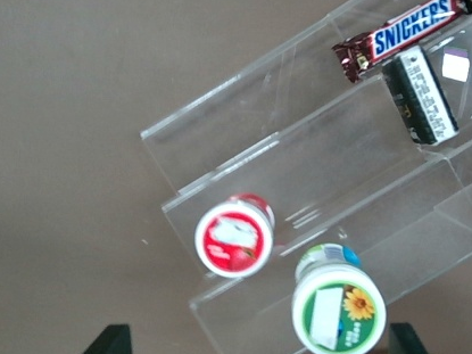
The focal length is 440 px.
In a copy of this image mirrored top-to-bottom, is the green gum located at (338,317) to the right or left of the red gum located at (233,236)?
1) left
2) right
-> 2) right
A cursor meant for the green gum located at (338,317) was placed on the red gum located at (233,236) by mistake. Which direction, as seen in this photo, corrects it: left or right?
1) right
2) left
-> 1) right
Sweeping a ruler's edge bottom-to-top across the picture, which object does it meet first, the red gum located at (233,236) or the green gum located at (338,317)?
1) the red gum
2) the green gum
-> 2) the green gum
